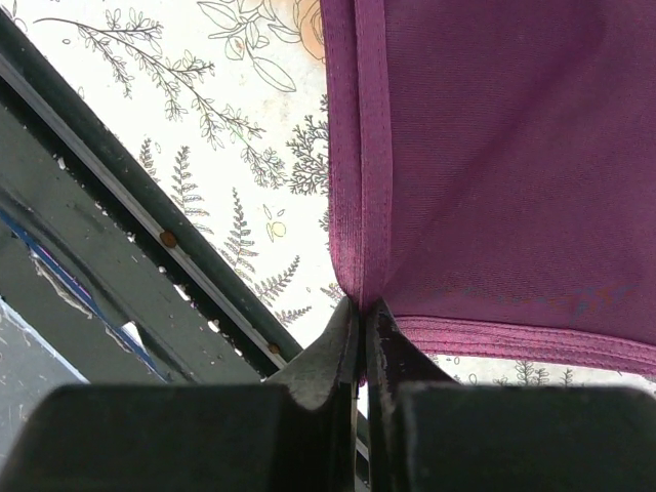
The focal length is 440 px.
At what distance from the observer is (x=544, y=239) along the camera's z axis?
6.61 inches

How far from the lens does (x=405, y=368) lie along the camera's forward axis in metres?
0.084

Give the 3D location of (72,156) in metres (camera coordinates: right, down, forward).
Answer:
(-0.129, -0.045, 0.235)

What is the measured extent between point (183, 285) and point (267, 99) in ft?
0.380

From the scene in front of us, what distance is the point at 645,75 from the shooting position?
0.455 ft

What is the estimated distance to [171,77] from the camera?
0.644ft

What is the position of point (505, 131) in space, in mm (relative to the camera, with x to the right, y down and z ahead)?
(65, -42, 158)

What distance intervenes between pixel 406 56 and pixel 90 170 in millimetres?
171

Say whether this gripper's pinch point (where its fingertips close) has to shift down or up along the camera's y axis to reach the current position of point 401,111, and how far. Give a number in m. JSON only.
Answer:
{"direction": "up", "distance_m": 0.070}

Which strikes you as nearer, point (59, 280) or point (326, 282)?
point (326, 282)

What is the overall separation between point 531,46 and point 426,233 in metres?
0.076

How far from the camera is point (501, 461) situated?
0.095 feet

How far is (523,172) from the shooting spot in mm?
162

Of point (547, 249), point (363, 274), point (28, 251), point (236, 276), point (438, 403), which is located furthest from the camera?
point (28, 251)

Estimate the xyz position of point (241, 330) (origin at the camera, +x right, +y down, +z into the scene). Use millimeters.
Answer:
(-48, 47, 253)

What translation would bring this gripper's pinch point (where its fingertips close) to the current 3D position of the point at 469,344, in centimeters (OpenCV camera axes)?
(5.1, 2.4, 4.2)

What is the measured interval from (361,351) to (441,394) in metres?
0.072

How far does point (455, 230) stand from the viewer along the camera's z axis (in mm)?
175

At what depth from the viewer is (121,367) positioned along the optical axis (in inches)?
11.37

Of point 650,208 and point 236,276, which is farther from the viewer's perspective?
point 236,276

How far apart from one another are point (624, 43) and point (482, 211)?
7.2 centimetres

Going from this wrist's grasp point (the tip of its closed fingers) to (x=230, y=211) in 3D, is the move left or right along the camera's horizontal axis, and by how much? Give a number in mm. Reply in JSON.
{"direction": "left", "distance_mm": 58}

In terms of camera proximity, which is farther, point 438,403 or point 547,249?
point 547,249

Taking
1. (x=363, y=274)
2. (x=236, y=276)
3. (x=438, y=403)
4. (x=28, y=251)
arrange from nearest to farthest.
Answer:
(x=438, y=403) → (x=363, y=274) → (x=236, y=276) → (x=28, y=251)

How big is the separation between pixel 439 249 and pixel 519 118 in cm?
5.8

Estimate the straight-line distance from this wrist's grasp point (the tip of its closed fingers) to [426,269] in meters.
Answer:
0.046

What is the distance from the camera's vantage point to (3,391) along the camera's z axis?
1.142ft
